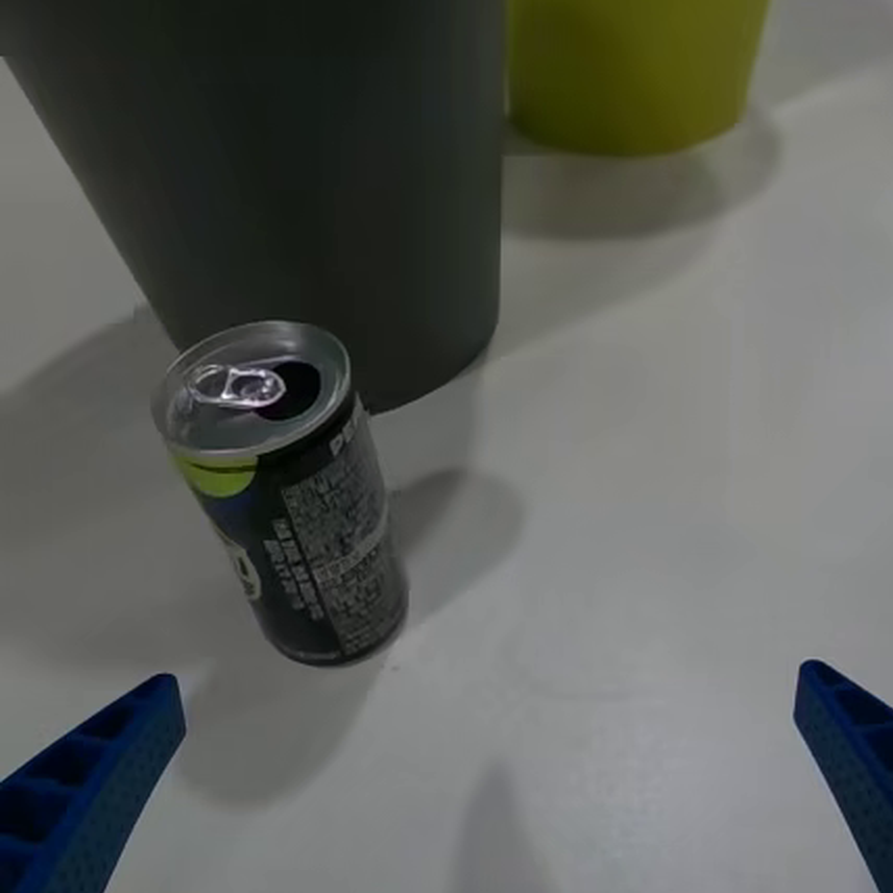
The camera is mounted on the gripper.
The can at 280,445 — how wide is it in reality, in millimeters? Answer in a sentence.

The physical width of the can at 280,445 comes out to 48 millimeters.

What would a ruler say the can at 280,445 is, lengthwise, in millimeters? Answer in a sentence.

Along its longest axis, the can at 280,445 measures 111 millimeters.

